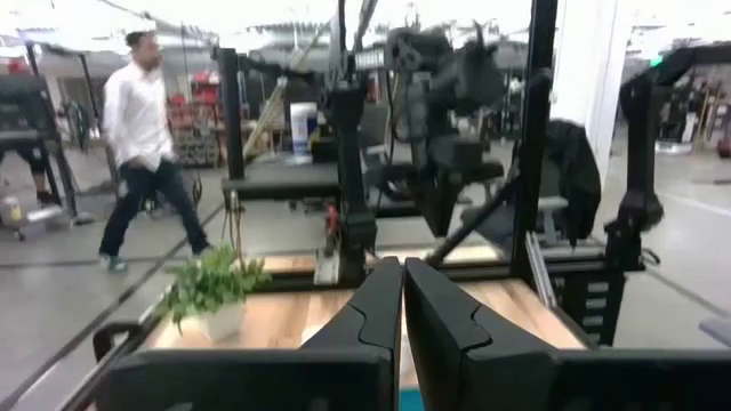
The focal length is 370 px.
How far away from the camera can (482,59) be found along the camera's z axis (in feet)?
1.397

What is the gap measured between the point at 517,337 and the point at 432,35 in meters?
0.471

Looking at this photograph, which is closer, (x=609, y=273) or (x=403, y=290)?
(x=403, y=290)

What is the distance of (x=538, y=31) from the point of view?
60.4 centimetres

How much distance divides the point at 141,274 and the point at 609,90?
156.00 inches

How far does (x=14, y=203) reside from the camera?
3.189m

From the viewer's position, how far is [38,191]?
3.223m

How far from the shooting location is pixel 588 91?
3069mm

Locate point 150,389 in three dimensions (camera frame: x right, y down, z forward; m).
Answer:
(-0.021, 0.018, 0.035)

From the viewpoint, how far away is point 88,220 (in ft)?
11.492

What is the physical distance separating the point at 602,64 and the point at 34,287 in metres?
4.527

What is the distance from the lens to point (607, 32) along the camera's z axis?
2873 millimetres

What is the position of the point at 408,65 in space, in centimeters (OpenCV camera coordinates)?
(5.2, -18.8, 48.3)

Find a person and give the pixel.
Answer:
(137, 143)

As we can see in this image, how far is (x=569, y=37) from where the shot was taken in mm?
3137

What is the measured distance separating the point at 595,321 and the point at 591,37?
2968 mm

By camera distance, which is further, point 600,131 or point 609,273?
point 600,131
